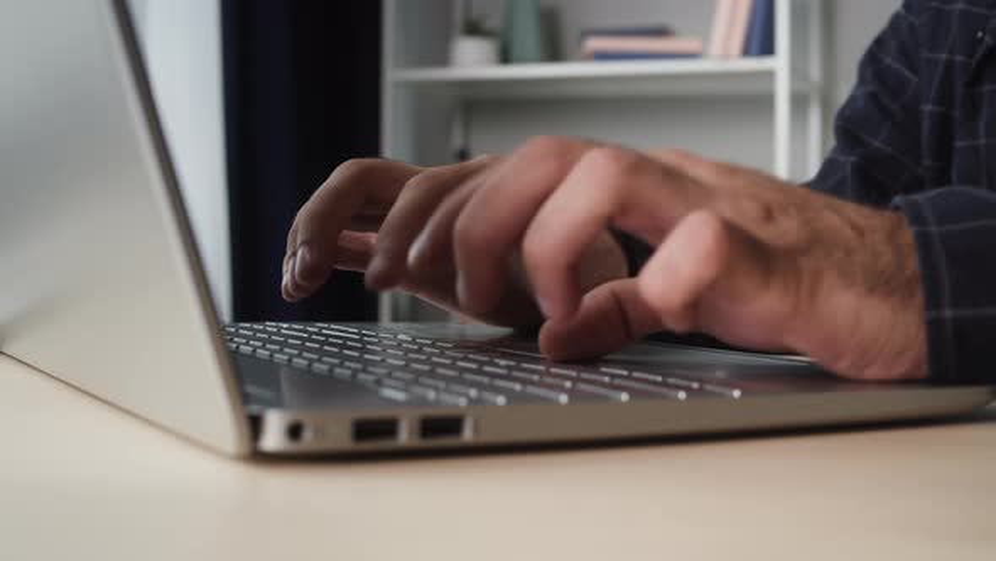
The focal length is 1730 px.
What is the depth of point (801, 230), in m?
0.76
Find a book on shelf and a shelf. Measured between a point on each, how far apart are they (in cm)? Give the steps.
Book on shelf: pixel (640, 48), depth ≈ 244.3 cm
Shelf: pixel (600, 78), depth ≈ 247.9 cm
Offset in the image plane ≈ 6.7 cm
Depth offset = 247.9 − 244.3 = 3.6 cm
Straight-line distance = √(offset in the image plane² + depth offset²) = √(6.7² + 3.6²) = 7.6 cm
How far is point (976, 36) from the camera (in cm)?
129.3
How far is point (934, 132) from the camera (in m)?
1.34
